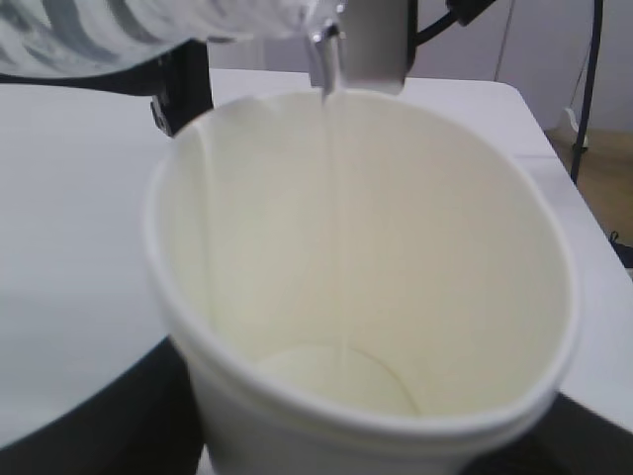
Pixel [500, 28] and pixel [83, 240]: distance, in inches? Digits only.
55.4
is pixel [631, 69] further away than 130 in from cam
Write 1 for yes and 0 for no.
0
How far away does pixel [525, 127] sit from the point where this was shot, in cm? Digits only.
42.5
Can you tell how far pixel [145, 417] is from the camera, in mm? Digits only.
70
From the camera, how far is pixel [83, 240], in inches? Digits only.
11.7
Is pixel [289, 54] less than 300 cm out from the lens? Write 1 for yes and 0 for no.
1
